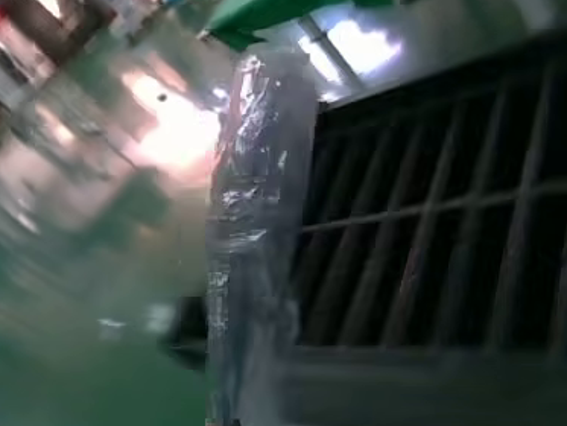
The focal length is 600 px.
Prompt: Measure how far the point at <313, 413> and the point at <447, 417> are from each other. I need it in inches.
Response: 6 inches.

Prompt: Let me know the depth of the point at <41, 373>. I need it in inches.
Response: 119 inches.

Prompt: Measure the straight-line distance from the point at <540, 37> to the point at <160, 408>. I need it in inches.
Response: 82 inches.

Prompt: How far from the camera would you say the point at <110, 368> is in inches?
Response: 104 inches.

